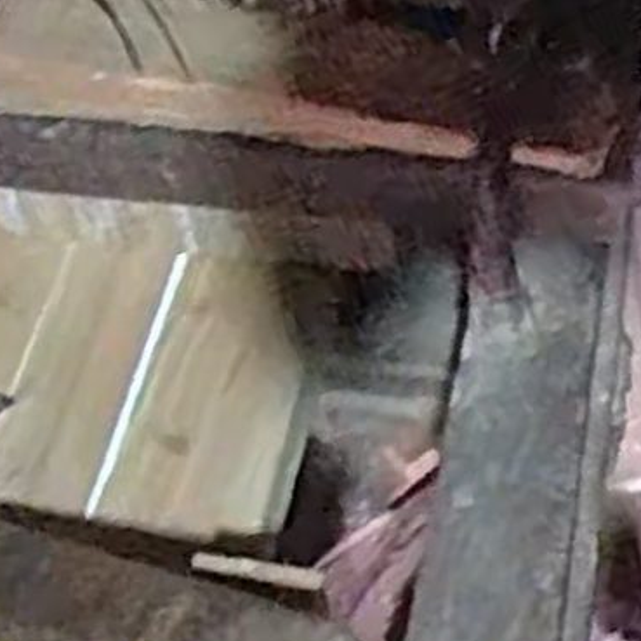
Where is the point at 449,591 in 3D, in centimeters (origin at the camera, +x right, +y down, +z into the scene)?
(4.5, 9.4, 48.8)

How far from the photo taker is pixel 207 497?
0.569 m

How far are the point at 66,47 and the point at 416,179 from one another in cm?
15.0

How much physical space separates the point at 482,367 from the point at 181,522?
0.445 ft

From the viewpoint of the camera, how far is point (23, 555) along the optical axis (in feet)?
1.592

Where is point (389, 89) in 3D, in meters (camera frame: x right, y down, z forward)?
(0.028, -0.093, 0.545)

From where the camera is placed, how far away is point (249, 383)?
0.608 m

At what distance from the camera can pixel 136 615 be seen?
436 mm

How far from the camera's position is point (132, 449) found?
1.917 feet

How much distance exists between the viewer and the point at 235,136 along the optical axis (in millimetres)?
547

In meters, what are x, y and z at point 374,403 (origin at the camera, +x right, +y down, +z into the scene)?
(0.027, 0.040, 0.680)

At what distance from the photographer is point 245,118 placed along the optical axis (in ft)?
1.770

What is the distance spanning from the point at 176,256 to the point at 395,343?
0.362ft

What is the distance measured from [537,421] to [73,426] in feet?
0.680

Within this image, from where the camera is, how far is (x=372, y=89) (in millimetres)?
542

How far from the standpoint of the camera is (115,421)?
0.610 m
